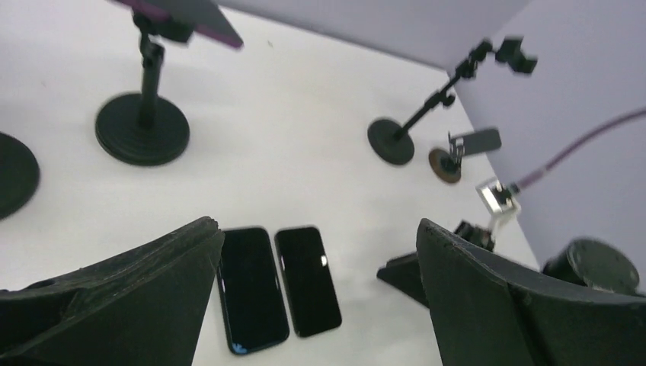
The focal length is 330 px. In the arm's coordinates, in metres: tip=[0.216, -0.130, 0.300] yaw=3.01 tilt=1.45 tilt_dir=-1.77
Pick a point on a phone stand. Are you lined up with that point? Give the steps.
Phone stand: pixel (19, 164)
Going straight down, the gripper lands at: (200, 320)
Offset right in the picture ≈ -0.218 m
Offset up in the picture ≈ 0.135 m
Picture right, in the arm's axes = (cos(yaw), sin(yaw)) = (cos(3.01), sin(3.01)) = (-0.991, 0.131)
Picture up, in the arm's axes = (-sin(yaw), cos(yaw)) = (-0.131, -0.991)
Move = offset right × picture right + offset up × picture up = -0.218 × (-0.991, 0.131) + 0.135 × (-0.131, -0.991) = (0.198, -0.162) m
Goal = tip + move = (0.216, -0.130) + (0.198, -0.162) = (0.414, -0.292) m
Length of the move = √(0.198² + (-0.162)²) = 0.256 m
Lined up (within 0.02 m)? 0.256 ≥ 0.02, so no
